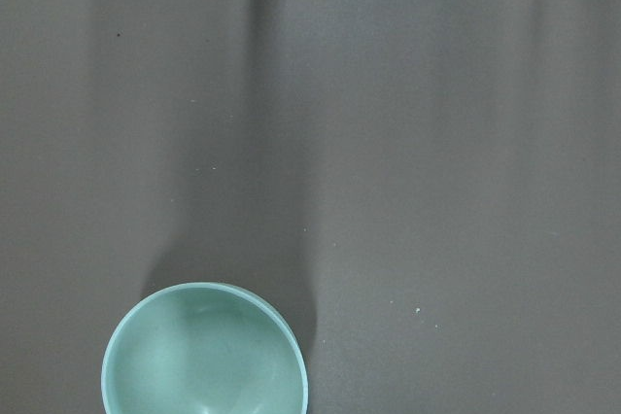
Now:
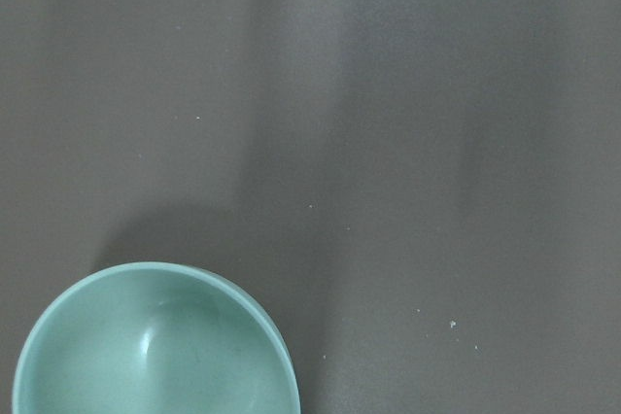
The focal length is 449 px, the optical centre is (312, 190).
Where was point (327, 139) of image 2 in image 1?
[311, 178]
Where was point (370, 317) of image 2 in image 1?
[355, 308]
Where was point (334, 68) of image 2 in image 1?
[311, 124]
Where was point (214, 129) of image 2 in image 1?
[225, 177]
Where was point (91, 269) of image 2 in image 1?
[145, 291]
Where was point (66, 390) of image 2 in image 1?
[136, 381]
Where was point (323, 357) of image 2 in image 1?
[322, 341]
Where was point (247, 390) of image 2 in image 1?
[268, 370]
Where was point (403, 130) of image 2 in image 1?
[367, 167]
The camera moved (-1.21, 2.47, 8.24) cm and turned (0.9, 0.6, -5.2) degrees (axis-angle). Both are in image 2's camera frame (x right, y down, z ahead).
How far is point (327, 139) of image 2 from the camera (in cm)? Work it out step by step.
Same point in image 1: (311, 178)
Lens distortion: small
Without the rotation = (311, 178) rotated by (-0.9, -0.6, 5.2) degrees = (307, 185)
Disparity in y = 185 - 139 = 46 px
Pixels from centre = 185 - 190 = -5 px
Depth = (focal length × move down - pixels from centre × move ahead) / disparity = (449 × 2.47 - (-5) × 8.24) / 46 = (1109.03 - (-41.2)) / 46 = 1150.23 / 46 = 25.0 cm
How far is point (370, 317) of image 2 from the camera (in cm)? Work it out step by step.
Same point in image 1: (355, 308)
Lens distortion: small
Without the rotation = (355, 308) rotated by (-0.9, -0.6, 5.2) degrees = (339, 319)
Disparity in x = 339 - 370 = -31 px
Pixels from centre = 339 - 312 = 27 px
Depth = (focal length × move right - pixels from centre × move ahead) / disparity = (449 × (-1.21) - 27 × 8.24) / (-31) = (-543.29 - 222.48) / (-31) = -765.77 / (-31) = 24.7 cm
